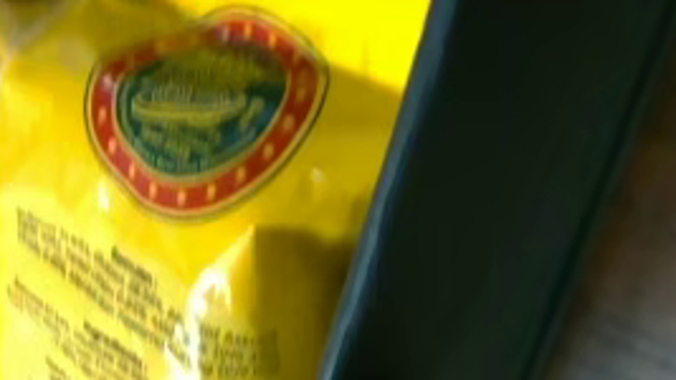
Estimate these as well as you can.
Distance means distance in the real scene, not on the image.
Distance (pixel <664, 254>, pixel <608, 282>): 1cm
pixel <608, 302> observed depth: 14cm
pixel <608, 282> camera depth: 14cm
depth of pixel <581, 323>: 14cm
